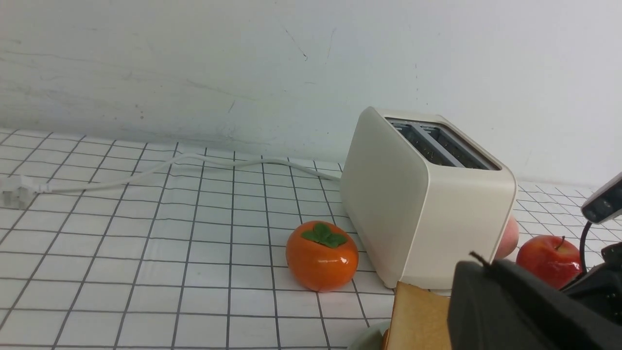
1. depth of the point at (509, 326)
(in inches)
about 3.4 inches
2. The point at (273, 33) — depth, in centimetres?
about 72.1 centimetres
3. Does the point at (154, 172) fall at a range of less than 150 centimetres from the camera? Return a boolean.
true
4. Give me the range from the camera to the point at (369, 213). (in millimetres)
about 561 millimetres
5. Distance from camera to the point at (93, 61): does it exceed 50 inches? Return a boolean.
false
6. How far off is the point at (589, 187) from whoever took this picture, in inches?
about 38.4 inches
